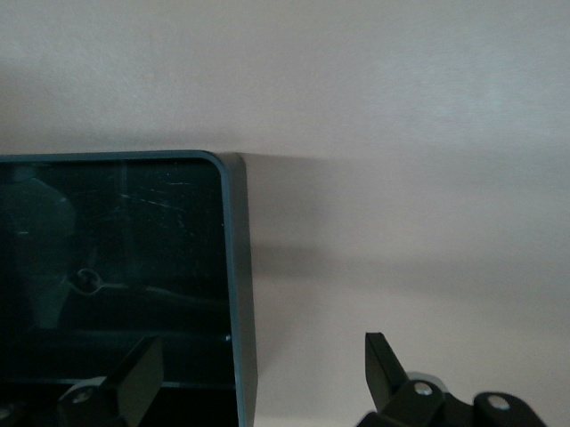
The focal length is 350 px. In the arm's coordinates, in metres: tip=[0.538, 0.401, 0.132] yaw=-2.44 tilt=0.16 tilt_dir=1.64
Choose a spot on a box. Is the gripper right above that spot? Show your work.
Box: at (126, 245)
Going straight down, the gripper lands at: (287, 250)
Gap right in the image ≈ -0.132 m
Gap up in the image ≈ 0.006 m
Image right, in the arm's axes = (cos(yaw), sin(yaw)) = (cos(-2.44), sin(-2.44)) = (-0.764, -0.645)
Image up, in the arm's axes = (-sin(yaw), cos(yaw)) = (0.645, -0.764)
Move = gap right × image right + gap up × image up = -0.132 × (-0.764, -0.645) + 0.006 × (0.645, -0.764) = (0.105, 0.081) m
Goal = tip + move = (0.538, 0.401) + (0.105, 0.081) = (0.643, 0.482) m
Length of the move = √(0.105² + 0.081²) = 0.133 m
Lined up (within 0.02 m)? 0.133 ≥ 0.02, so no
